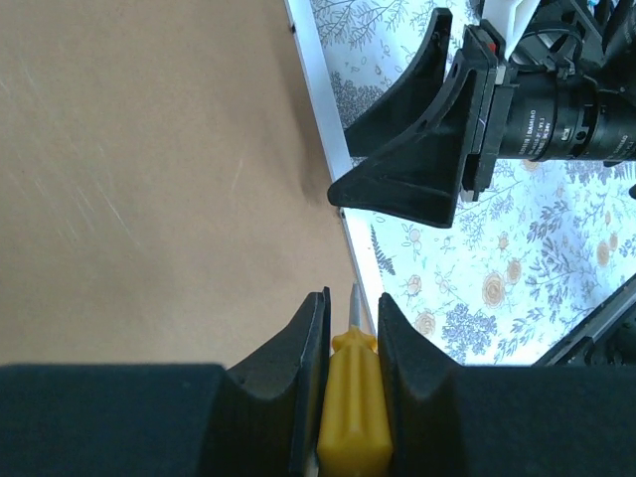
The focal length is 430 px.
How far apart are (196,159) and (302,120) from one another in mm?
78

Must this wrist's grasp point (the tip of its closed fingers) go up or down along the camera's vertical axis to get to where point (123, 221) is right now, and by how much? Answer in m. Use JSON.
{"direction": "up", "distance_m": 0.029}

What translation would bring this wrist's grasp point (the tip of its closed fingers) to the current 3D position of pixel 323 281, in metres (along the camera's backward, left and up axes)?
(-0.149, 0.008, -0.010)

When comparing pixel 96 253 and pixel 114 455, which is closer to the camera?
pixel 114 455

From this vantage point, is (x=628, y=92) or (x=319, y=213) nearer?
(x=628, y=92)

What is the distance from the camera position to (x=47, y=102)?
220 mm

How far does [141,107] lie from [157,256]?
0.081 meters

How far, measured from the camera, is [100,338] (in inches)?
8.93

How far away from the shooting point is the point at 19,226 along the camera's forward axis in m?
0.212

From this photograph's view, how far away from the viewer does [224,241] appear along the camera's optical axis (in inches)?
10.30

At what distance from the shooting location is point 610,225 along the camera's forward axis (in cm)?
58.2

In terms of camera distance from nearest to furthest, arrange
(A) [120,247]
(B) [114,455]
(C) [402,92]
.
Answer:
1. (B) [114,455]
2. (A) [120,247]
3. (C) [402,92]

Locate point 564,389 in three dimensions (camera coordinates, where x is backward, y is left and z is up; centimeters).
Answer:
(-3.1, -1.9, -1.2)

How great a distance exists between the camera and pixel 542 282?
483mm

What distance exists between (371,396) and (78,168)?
0.201 metres

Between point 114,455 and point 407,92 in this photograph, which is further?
point 407,92

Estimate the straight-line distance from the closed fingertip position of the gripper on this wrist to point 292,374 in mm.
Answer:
74

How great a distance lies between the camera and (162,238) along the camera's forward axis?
243 mm

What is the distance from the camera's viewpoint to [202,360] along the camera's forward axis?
0.253m

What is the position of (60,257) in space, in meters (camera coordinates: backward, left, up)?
(-0.219, 0.124, -0.009)

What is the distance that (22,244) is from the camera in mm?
212

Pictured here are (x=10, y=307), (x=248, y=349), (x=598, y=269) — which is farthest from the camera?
(x=598, y=269)

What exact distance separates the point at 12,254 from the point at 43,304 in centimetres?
2.6

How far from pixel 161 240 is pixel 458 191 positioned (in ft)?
0.557

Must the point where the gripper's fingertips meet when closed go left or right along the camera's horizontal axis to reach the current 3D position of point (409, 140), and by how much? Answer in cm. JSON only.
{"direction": "right", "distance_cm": 3.9}

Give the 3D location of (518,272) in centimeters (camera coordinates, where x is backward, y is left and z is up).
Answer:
(-45.7, -22.4, -3.8)
